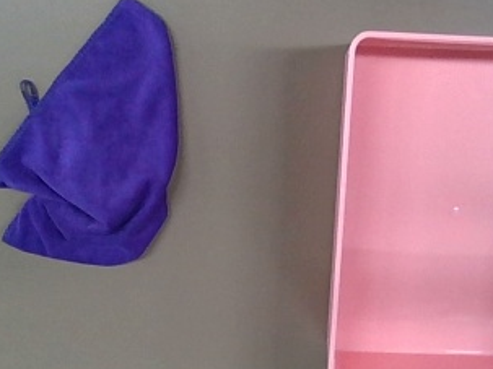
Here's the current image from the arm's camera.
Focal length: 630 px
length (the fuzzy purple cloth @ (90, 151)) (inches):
9.0
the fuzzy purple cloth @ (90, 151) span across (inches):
5.5
